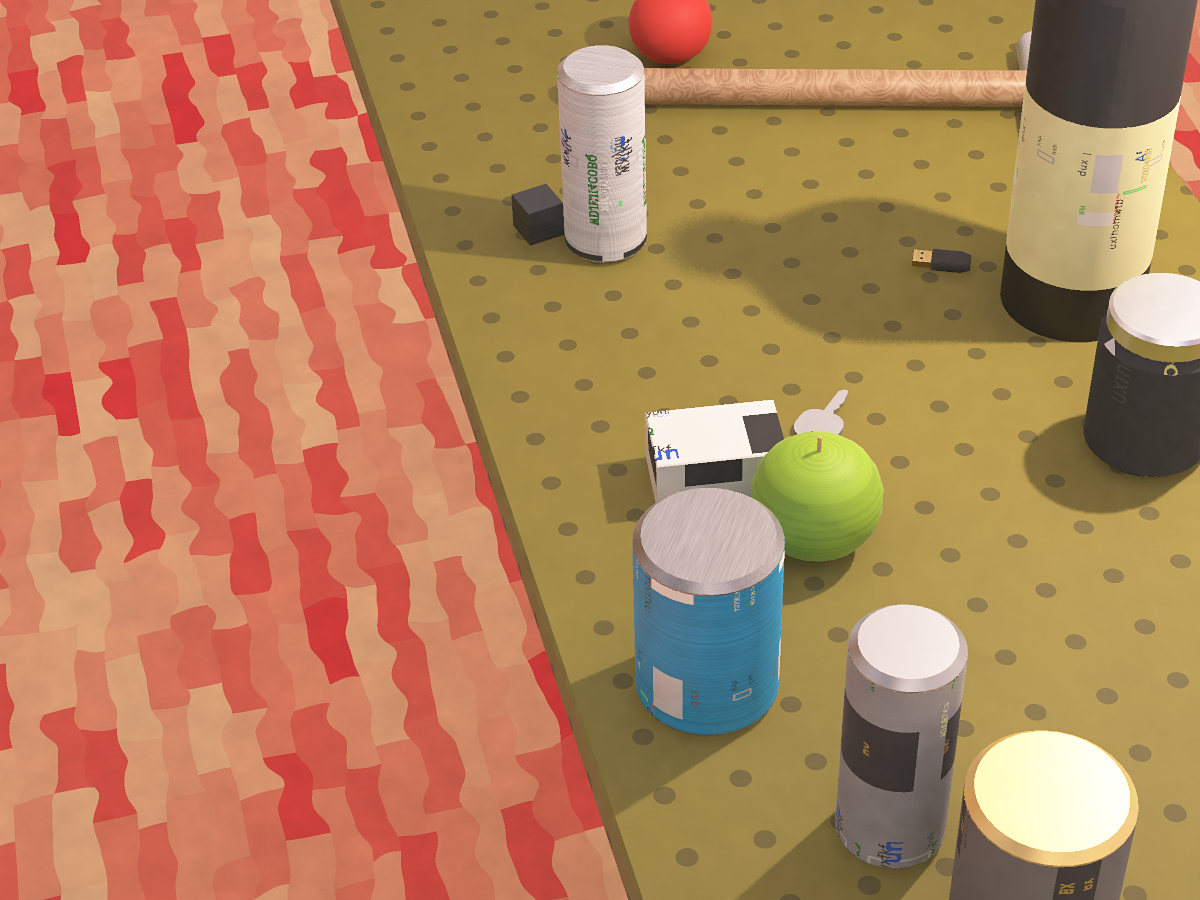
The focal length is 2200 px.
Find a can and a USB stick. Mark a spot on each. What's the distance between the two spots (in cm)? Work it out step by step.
Can: pixel (603, 153), depth: about 134.7 cm
USB stick: pixel (942, 260), depth: about 138.8 cm
Gap in the image plane: about 22.3 cm
Depth gap = 138.8 - 134.7 = 4.1 cm
Straight-line distance = sqrt(gap in the image plane^2 + depth gap^2) = sqrt(22.3^2 + 4.1^2) = 22.7 cm
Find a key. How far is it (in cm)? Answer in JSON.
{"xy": [823, 417], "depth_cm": 128.7}
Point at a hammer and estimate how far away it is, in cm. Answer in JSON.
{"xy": [840, 86], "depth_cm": 151.7}
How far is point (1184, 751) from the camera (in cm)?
109.8
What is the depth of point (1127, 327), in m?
1.189
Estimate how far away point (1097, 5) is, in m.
1.185
